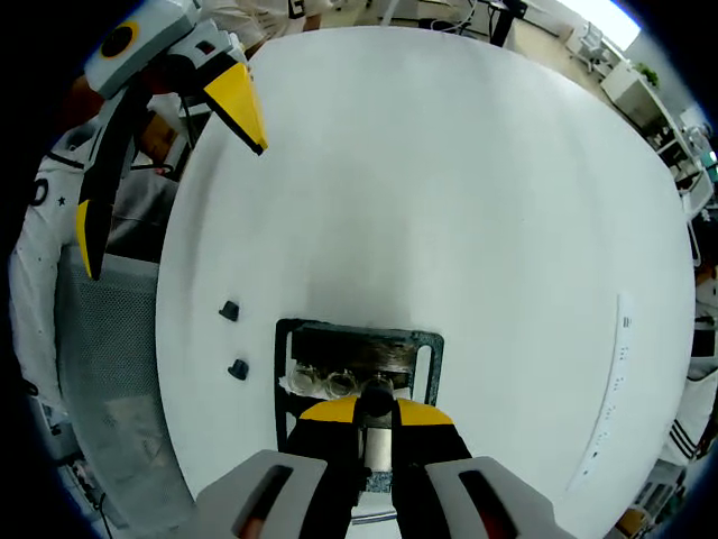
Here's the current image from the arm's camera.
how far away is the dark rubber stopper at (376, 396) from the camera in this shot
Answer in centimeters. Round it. 12 cm
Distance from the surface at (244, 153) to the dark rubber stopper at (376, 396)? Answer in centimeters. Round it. 27 cm
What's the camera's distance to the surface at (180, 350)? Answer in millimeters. 196 mm
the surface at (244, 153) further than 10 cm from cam Yes
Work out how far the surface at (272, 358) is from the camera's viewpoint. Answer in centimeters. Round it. 19 cm
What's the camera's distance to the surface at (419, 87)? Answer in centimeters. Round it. 21 cm
